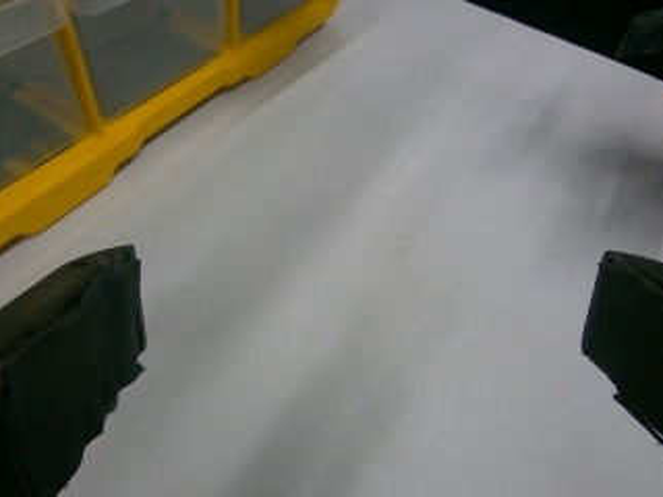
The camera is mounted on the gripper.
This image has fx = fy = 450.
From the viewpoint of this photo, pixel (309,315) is 23.1 centimeters away.
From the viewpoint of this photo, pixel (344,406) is 20.7 centimeters away.
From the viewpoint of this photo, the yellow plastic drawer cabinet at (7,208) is 21.1 centimeters away.
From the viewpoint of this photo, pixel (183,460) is 18.2 centimeters away.
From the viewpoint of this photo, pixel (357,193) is 28.9 centimeters away.
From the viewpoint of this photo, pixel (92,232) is 23.9 centimeters away.
